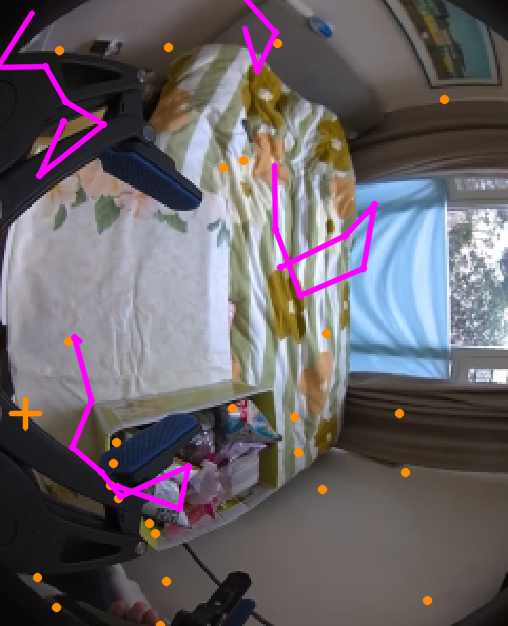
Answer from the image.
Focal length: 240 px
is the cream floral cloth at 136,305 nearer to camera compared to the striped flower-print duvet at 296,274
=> Yes
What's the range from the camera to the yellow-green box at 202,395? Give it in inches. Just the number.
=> 14.9
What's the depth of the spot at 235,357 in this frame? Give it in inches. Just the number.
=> 30.2
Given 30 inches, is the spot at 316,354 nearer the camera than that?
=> No
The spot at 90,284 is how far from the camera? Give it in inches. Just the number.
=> 12.1
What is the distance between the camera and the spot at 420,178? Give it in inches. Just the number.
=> 40.6
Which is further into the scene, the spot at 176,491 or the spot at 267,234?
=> spot at 267,234
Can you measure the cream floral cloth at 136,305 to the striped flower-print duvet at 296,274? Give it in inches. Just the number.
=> 28.0
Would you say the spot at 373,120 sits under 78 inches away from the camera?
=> Yes
